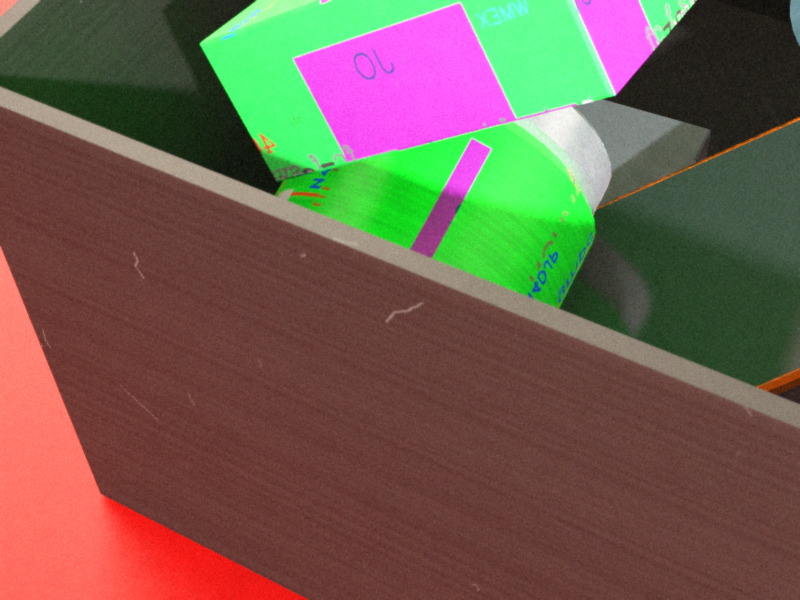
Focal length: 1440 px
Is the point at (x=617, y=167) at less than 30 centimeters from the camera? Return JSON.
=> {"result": false}
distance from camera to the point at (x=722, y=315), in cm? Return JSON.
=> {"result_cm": 41.2}
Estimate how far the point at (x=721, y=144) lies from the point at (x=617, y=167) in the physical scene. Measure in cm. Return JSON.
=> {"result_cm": 7.2}
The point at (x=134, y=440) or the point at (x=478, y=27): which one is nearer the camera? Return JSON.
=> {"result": "point at (x=478, y=27)"}
